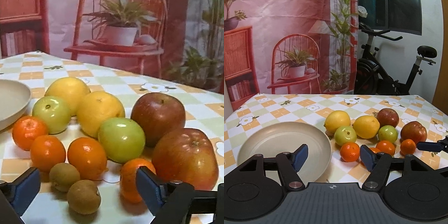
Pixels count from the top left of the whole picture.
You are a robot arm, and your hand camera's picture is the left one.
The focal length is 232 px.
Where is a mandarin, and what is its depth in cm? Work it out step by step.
Position in the image: (129, 179)
Edge pixels: (124, 200), (144, 158)
Span in the image = √((144 − 124)² + (200 − 158)²) = 47 px
Actual span ≈ 3.9 cm
Distance = focal length × actual span / span in the image = 232 × 3.9 / 47 = 19.3 cm
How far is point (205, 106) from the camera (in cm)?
37.7
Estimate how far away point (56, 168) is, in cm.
19.9
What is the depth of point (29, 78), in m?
0.49
